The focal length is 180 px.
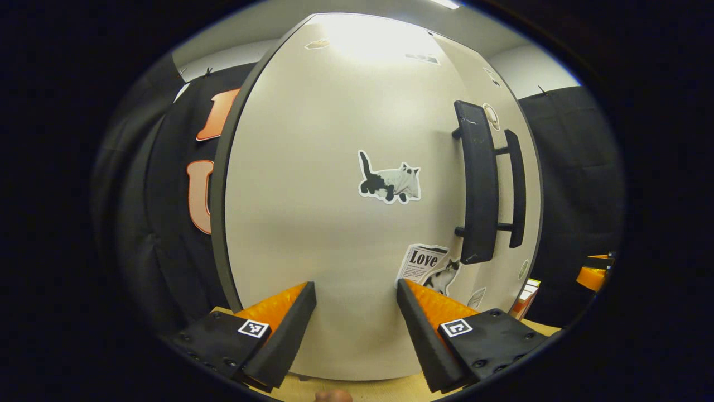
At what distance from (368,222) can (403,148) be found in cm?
8.0

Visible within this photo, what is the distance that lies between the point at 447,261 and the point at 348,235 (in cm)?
10.1

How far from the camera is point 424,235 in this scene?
0.148m

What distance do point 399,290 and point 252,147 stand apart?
0.646 feet

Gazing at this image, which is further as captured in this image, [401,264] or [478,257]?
[401,264]

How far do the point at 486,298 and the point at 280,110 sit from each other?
0.348 m

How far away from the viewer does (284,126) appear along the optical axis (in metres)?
0.141

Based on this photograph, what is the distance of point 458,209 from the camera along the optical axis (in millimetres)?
150

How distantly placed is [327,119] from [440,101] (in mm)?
129

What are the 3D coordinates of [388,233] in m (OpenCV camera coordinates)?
(0.027, 0.028, 0.145)

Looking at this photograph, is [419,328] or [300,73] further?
[300,73]

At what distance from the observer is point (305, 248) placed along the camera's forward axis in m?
0.140

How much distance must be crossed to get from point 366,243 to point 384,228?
0.021 metres

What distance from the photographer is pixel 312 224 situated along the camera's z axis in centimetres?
14.1

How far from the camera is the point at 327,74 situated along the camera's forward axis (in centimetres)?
14.6

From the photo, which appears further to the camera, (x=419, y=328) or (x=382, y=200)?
(x=382, y=200)

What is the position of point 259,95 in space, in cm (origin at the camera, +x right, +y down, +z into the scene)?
(-10.7, -13.5, 13.9)

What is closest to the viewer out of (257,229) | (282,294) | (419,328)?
(419,328)

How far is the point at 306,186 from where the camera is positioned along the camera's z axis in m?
0.141

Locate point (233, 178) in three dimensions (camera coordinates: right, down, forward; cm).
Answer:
(-11.4, -2.7, 13.6)

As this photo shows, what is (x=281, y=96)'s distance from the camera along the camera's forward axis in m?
0.141

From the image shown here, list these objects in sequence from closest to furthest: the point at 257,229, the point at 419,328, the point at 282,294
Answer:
1. the point at 419,328
2. the point at 282,294
3. the point at 257,229

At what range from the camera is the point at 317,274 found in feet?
0.461
